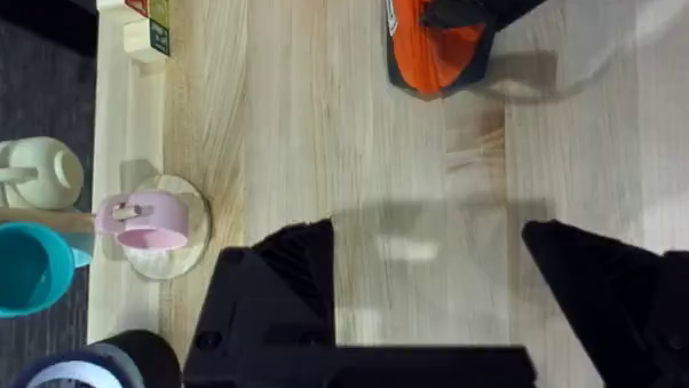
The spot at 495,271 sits 13 in from the camera.
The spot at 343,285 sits 14 in from the camera.
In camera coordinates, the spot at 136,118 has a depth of 17 in.
